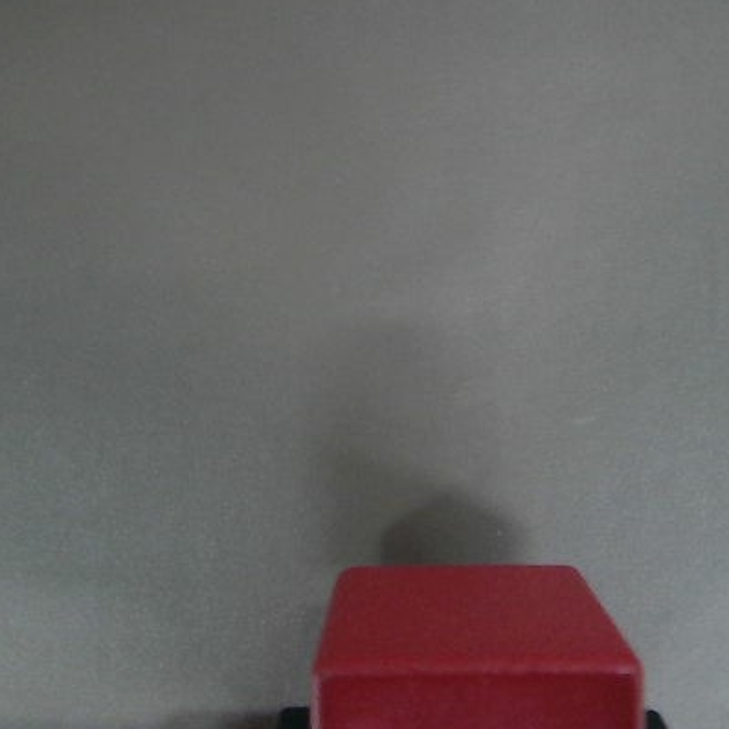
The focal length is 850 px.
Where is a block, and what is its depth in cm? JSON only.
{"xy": [428, 647], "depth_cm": 13.6}
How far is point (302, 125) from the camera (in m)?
0.19
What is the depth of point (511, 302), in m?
0.19
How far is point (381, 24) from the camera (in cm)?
18.7
